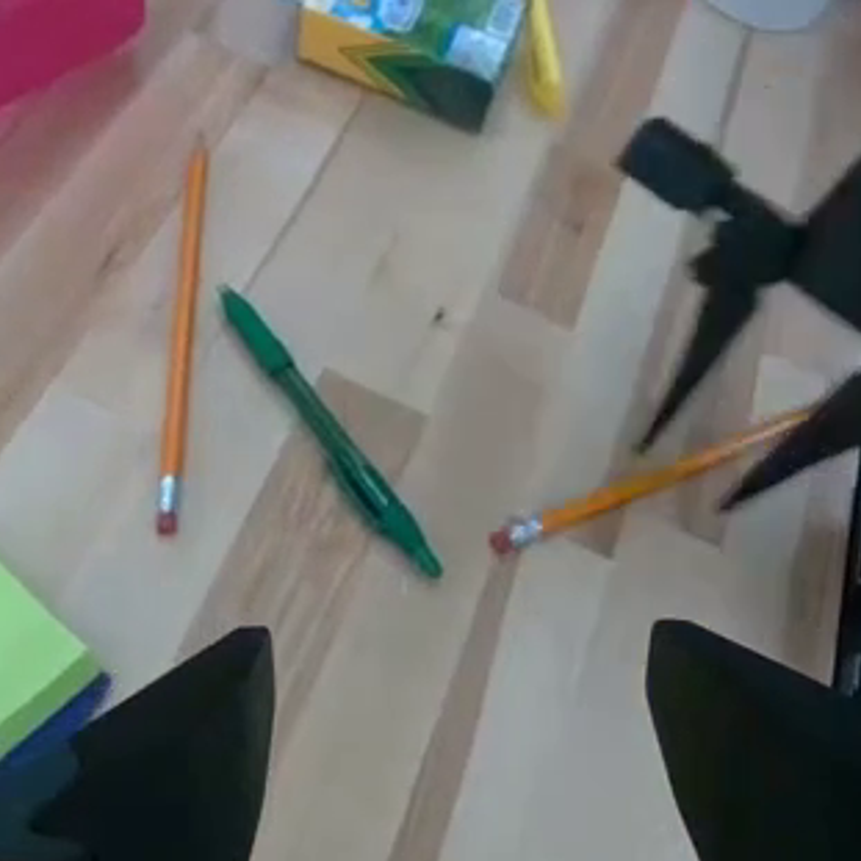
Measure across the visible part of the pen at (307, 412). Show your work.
Actual size ≈ 14.0 cm
Edges: (222, 301), (434, 578)
Size in the image = √((434 - 222)² + (578 - 301)²) = 349 px
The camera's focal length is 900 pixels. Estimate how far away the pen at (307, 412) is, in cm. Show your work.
Distance = focal length · actual size / size in the image = 900 · 14.0 / 349 = 36.1 cm
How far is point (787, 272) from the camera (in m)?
0.297
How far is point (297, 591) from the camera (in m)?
0.323
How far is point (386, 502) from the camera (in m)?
0.336
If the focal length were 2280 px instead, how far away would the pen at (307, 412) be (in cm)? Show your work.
Distance = focal length · actual size / size in the image = 2280 · 14.0 / 349 = 91.5 cm
